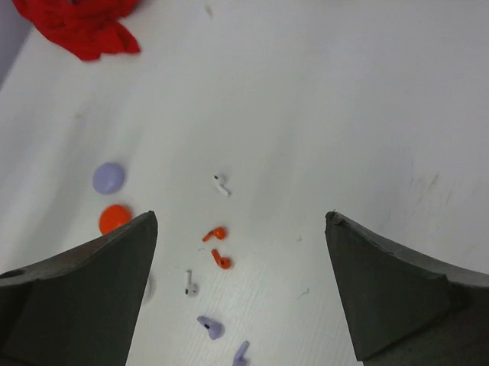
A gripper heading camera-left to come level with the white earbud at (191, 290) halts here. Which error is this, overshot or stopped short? stopped short
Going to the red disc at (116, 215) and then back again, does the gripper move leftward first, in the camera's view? yes
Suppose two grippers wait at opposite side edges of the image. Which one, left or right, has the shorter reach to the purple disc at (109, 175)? left
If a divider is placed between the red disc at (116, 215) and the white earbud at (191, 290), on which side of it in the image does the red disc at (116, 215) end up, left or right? left
